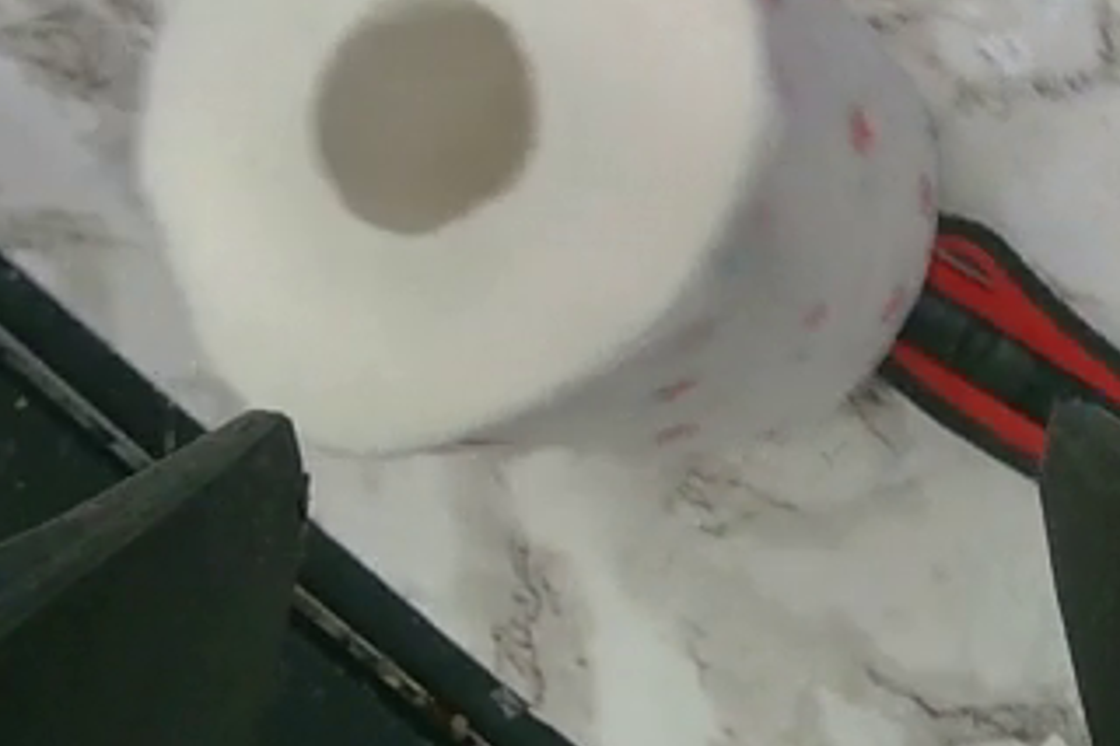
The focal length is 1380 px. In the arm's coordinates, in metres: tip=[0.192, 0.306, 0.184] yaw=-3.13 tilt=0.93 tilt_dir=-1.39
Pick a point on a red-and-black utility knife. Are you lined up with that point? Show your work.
Red-and-black utility knife: at (988, 355)
Spot straight below the gripper: (837, 377)
Gap right in the picture ≈ 0.028 m
Gap up in the picture ≈ 0.003 m
Picture right, in the arm's axes = (cos(yaw), sin(yaw)) = (cos(-3.13), sin(-3.13)) = (-1.000, -0.012)
Picture up, in the arm's axes = (-sin(yaw), cos(yaw)) = (0.012, -1.000)
Move = gap right × picture right + gap up × picture up = 0.028 × (-1.000, -0.012) + 0.003 × (0.012, -1.000) = (-0.028, -0.003) m
Target = tip + move = (0.192, 0.306) + (-0.028, -0.003) = (0.164, 0.303) m
Length of the move = √((-0.028)² + (-0.003)²) = 0.028 m
Lined up (within 0.02 m)? 0.028 ≥ 0.02, so no
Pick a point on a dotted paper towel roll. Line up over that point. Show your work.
Dotted paper towel roll: at (523, 159)
Spot straight below the gripper: (837, 377)
Gap right in the picture ≈ -0.036 m
Gap up in the picture ≈ 0.036 m
Picture right, in the arm's axes = (cos(yaw), sin(yaw)) = (cos(-3.13), sin(-3.13)) = (-1.000, -0.012)
Picture up, in the arm's axes = (-sin(yaw), cos(yaw)) = (0.012, -1.000)
Move = gap right × picture right + gap up × picture up = -0.036 × (-1.000, -0.012) + 0.036 × (0.012, -1.000) = (0.036, -0.036) m
Target = tip + move = (0.192, 0.306) + (0.036, -0.036) = (0.228, 0.270) m
Length of the move = √(0.036² + (-0.036)²) = 0.051 m
Lined up to begin with (within 0.02 m)? 0.051 ≥ 0.02, so no
